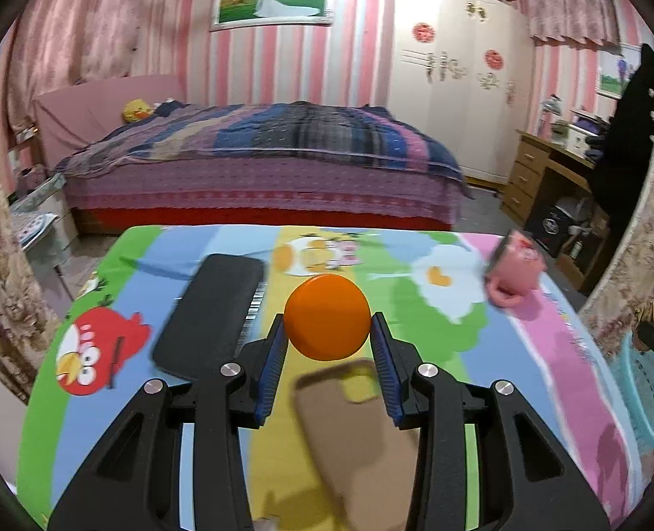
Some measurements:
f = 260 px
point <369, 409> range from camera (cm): 18.3
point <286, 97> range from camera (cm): 238.5
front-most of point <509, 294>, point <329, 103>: point <509, 294>
